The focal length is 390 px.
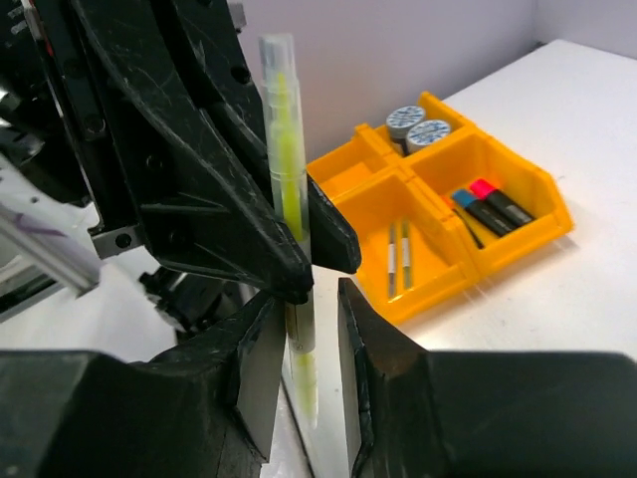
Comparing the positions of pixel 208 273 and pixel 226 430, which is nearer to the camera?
pixel 226 430

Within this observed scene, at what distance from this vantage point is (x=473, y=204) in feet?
1.681

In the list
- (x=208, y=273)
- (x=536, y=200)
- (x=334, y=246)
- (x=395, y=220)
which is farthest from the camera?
(x=395, y=220)

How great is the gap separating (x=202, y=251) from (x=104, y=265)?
0.717 metres

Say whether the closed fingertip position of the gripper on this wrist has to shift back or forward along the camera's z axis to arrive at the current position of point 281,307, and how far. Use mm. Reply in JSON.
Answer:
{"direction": "back", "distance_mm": 18}

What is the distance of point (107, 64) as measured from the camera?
0.395ft

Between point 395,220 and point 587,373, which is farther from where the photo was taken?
point 395,220

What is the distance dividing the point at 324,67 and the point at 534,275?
47.3 centimetres

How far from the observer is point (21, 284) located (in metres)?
0.834

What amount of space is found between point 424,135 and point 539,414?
0.565 m

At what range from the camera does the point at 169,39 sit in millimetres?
138

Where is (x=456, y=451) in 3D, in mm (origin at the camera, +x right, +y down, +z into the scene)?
(11, 18, 32)

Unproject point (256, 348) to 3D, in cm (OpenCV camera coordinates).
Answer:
(-1.6, 2.5, 8.7)

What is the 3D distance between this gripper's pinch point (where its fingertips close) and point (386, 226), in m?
0.424

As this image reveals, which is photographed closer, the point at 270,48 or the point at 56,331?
the point at 270,48

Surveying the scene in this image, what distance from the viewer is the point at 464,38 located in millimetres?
733

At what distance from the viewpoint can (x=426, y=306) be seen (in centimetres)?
43.0

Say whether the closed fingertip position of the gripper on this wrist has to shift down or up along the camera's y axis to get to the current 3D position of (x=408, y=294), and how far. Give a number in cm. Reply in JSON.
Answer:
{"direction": "down", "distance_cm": 4.5}

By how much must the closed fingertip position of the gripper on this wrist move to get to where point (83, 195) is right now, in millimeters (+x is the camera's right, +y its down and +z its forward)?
(-150, -45, 98)

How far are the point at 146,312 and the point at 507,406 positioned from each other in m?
0.671

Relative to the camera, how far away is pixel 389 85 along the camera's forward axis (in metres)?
0.732

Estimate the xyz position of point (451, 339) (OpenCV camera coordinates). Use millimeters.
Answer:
(135, 112, 422)

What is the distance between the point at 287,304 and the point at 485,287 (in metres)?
0.375

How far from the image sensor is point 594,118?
568 mm

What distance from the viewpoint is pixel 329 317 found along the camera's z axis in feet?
1.630

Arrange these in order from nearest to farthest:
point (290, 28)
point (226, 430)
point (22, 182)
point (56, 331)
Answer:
point (226, 430) < point (22, 182) < point (290, 28) < point (56, 331)

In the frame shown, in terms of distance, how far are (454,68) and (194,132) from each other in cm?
76.2
